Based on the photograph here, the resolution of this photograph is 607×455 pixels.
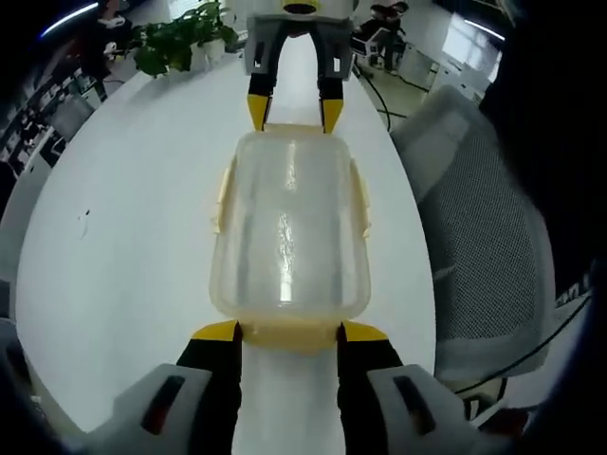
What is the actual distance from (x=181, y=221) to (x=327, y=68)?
0.799 ft

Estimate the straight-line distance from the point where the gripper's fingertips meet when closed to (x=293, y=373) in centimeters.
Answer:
10.4

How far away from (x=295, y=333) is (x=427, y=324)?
0.613 ft

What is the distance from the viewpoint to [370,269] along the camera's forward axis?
218mm

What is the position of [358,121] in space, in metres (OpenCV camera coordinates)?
(0.118, -0.214, 0.349)

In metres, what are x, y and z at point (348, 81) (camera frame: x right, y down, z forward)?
(0.142, -0.420, 0.449)

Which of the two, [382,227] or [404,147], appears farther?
[404,147]

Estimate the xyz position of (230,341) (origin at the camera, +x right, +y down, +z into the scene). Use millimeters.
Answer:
(-33, 55, 83)

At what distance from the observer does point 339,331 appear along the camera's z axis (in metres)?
0.104

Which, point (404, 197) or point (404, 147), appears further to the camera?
point (404, 147)

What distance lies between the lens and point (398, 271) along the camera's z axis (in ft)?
0.715

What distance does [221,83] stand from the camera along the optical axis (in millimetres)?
411

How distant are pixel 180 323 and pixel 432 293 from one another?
11.98 inches

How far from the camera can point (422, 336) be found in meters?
0.183

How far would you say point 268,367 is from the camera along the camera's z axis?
0.166 m

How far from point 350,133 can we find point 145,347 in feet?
1.493

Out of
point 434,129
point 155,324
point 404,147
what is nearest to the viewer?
point 155,324

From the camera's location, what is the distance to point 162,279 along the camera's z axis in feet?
0.643

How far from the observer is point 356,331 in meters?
0.095

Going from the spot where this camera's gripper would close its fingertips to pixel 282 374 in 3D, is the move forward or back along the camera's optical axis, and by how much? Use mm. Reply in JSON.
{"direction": "forward", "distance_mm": 39}

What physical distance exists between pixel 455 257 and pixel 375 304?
0.481 feet

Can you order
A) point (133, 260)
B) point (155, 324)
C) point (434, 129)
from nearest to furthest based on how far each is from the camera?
1. point (155, 324)
2. point (133, 260)
3. point (434, 129)

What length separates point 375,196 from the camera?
26.5cm

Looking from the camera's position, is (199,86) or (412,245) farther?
(199,86)

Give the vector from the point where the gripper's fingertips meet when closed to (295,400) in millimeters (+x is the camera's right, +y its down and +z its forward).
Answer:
(-1, 126, 26)

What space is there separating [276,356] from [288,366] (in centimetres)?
1.6

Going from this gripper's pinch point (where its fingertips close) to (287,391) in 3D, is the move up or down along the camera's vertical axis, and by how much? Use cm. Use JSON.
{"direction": "down", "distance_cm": 11.6}
